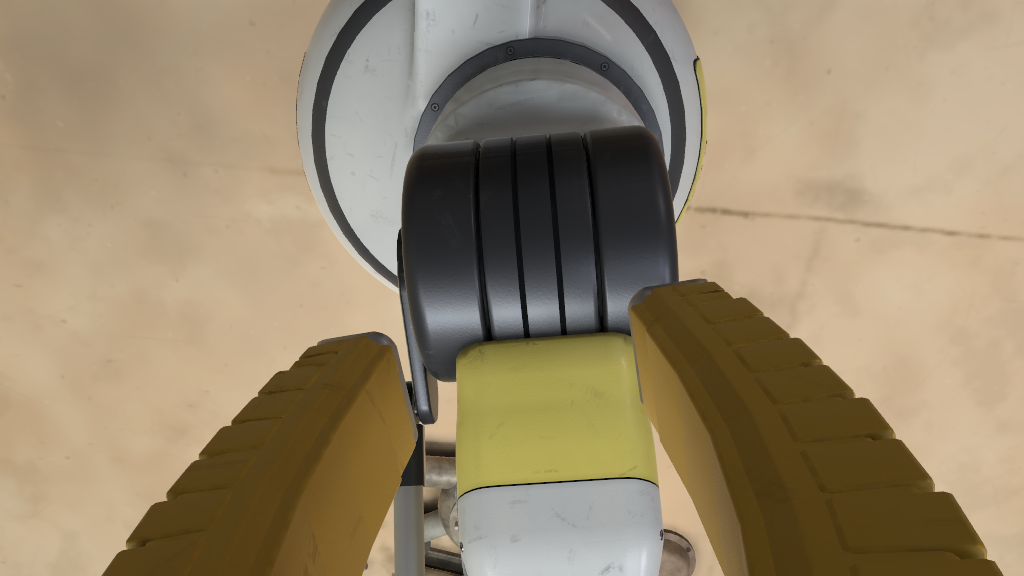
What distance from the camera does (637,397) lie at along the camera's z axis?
31.9 cm

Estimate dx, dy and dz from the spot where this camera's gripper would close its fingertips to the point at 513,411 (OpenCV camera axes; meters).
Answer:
(-0.001, 0.032, 0.149)

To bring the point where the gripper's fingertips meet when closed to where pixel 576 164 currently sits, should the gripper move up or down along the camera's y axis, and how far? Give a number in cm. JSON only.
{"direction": "up", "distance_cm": 7.3}

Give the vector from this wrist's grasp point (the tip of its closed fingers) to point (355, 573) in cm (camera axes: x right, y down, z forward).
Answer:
(-2.8, 2.9, -3.9)

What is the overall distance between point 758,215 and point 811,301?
0.21 metres

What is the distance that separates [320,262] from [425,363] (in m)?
1.17

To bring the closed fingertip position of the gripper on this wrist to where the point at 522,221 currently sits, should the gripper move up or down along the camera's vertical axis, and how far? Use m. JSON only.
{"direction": "up", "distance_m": 0.047}

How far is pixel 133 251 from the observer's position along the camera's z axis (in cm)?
147.0

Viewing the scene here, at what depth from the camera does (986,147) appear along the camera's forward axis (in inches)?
53.38

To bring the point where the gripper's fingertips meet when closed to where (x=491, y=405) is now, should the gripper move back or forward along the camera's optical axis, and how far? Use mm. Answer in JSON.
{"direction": "forward", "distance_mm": 151}

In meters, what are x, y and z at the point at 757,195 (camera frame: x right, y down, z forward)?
(0.450, -0.170, 1.399)

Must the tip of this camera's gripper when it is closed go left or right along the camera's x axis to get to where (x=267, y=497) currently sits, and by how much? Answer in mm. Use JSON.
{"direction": "left", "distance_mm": 37}

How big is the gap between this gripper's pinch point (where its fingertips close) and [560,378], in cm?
15.5

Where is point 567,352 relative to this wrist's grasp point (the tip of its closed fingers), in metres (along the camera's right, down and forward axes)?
(0.022, 0.008, 0.157)

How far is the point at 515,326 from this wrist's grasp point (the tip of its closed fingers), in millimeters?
163

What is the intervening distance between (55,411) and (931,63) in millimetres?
1831

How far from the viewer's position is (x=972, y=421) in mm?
1578

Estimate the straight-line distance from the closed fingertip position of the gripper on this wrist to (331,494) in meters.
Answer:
0.06

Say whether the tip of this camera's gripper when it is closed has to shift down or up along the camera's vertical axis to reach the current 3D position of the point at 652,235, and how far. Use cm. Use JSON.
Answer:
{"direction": "up", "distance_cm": 4.1}

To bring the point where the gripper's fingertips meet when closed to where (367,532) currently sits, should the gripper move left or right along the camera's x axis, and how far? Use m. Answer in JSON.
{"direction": "left", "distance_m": 0.028}
